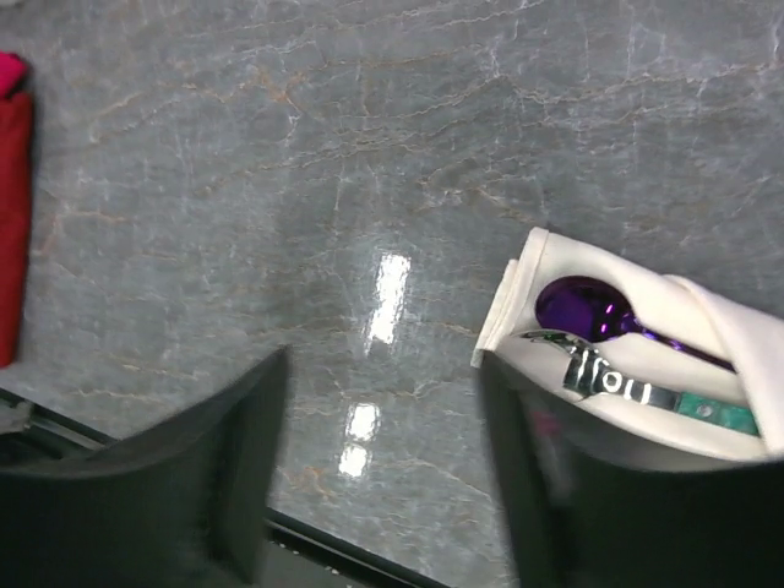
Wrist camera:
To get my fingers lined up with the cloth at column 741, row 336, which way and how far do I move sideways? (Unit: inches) 7.1 in right or so.
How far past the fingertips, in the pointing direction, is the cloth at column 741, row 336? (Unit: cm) Roughly 5.7 cm ahead of the tips.
